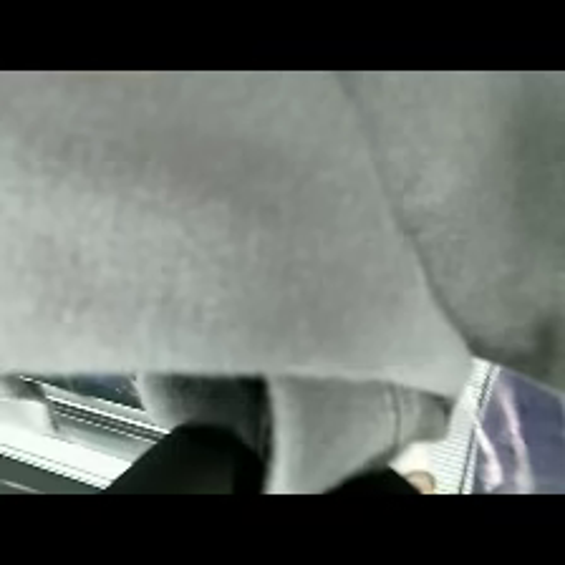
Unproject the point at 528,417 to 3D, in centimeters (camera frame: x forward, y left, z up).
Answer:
(16.9, -8.2, -3.0)

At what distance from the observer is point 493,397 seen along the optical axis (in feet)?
0.551

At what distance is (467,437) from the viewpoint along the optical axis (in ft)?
0.604

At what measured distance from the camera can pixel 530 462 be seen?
0.181m

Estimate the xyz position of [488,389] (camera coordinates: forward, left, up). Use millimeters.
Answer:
(166, -69, -22)

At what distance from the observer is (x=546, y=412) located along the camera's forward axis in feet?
0.541

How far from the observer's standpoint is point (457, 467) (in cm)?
19.7

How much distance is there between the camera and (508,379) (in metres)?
0.162

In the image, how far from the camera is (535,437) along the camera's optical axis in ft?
0.568

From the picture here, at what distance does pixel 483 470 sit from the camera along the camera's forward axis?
192 millimetres

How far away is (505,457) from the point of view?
0.603 ft
